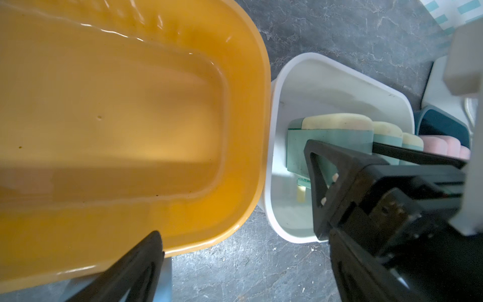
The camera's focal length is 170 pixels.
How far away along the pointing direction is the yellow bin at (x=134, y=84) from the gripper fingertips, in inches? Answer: 3.5
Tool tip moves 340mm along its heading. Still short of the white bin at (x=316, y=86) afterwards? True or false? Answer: False.
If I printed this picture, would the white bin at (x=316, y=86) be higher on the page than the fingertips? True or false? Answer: True.
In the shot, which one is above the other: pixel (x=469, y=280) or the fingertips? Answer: The fingertips.
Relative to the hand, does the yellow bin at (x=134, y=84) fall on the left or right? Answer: left
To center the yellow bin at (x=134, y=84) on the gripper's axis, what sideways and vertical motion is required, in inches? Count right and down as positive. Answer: (-3.7, -2.6)
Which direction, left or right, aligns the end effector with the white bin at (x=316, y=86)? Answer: right
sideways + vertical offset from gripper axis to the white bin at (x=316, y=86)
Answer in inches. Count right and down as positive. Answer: (3.5, -2.2)
